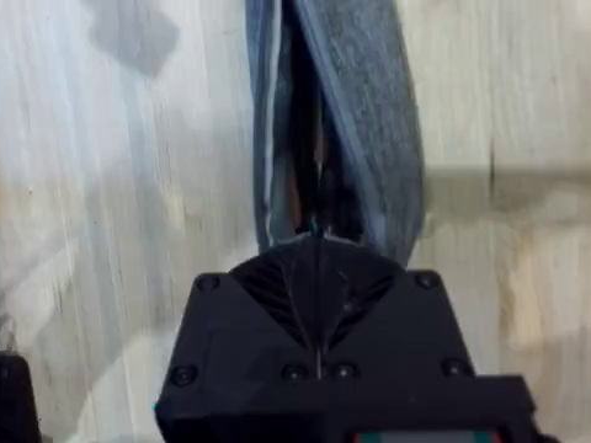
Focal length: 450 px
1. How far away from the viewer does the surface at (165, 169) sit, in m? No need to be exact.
0.33 m.
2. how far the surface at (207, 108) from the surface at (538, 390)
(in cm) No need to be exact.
28 cm.
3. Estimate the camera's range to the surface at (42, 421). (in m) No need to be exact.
0.41 m.
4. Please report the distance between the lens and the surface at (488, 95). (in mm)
260 mm.
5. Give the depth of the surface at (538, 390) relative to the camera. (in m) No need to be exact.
0.28 m.
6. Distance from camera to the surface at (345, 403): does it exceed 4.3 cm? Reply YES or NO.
YES.
